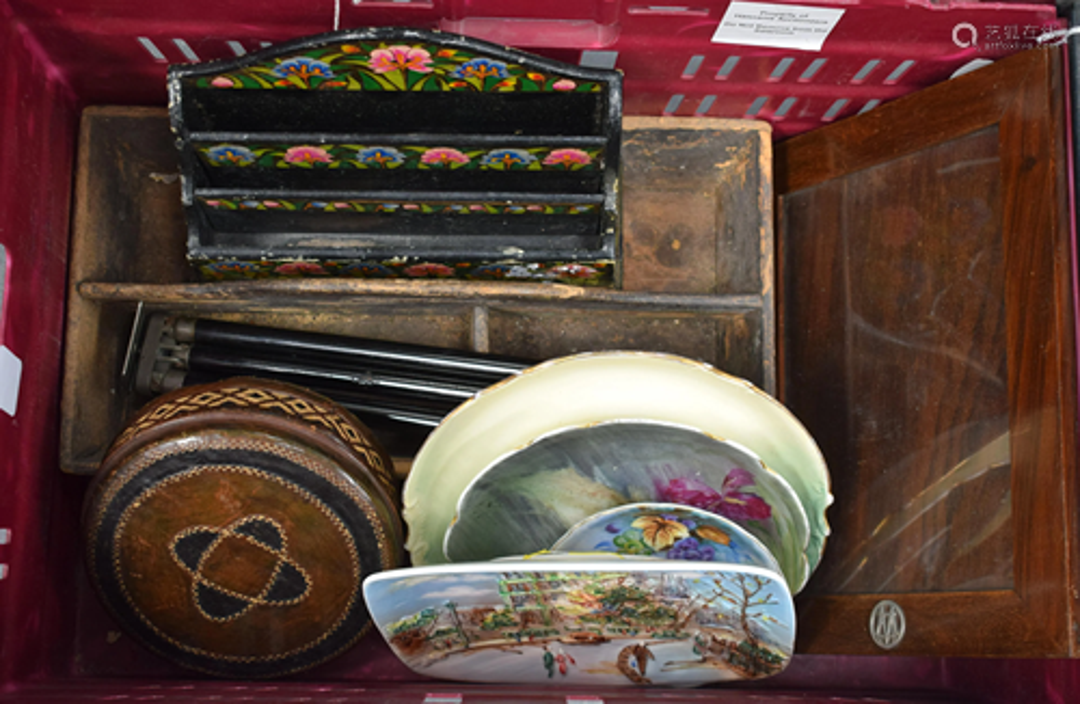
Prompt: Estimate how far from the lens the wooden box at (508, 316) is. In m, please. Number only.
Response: 0.69

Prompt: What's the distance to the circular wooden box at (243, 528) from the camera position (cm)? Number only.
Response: 56

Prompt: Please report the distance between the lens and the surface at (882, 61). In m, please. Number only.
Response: 0.61

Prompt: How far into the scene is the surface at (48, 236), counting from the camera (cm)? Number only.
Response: 62

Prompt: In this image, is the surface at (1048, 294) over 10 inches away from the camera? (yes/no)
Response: yes

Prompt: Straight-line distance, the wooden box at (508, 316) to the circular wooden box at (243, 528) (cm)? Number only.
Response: 21

